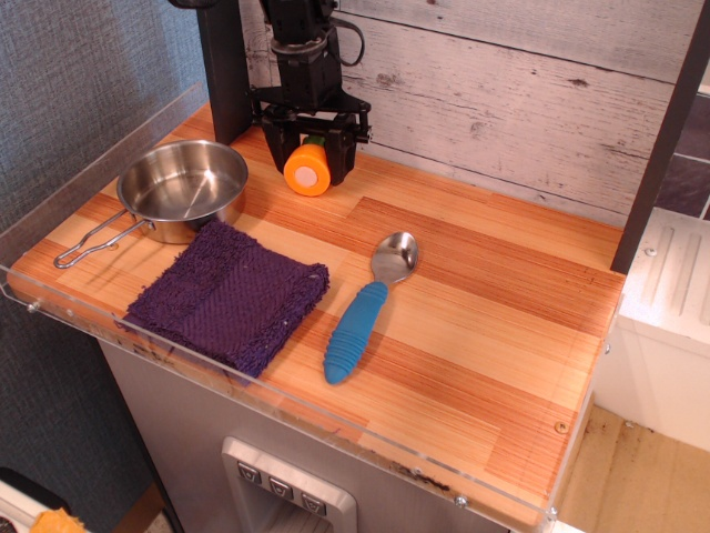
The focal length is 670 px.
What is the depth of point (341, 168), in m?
0.518
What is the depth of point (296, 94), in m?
0.493
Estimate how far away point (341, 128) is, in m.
0.497
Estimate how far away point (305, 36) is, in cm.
46.1
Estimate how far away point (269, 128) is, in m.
0.520
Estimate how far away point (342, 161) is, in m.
0.513
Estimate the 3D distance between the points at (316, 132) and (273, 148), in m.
0.040
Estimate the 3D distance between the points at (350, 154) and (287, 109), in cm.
6.0
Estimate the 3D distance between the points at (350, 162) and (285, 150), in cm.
5.2
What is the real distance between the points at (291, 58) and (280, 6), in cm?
3.4
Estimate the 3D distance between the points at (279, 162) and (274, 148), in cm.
1.4
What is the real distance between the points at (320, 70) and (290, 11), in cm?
4.9
